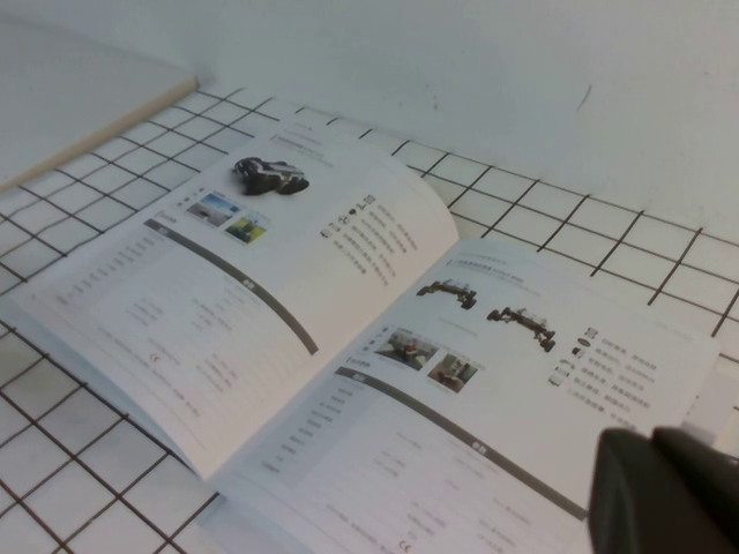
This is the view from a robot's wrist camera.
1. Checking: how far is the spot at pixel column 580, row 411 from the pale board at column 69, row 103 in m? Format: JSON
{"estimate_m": 0.677}
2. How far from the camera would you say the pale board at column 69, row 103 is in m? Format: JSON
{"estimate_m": 0.820}
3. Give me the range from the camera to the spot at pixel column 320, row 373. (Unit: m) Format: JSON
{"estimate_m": 0.476}
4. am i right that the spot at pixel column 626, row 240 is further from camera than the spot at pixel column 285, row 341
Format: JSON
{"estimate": true}
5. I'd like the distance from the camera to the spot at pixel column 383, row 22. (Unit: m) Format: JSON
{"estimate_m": 0.655}
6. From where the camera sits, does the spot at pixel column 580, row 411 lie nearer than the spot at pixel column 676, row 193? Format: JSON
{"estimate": true}
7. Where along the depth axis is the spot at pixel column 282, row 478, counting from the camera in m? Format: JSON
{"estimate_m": 0.406}
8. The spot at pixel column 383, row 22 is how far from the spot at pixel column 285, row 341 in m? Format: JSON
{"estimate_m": 0.347}
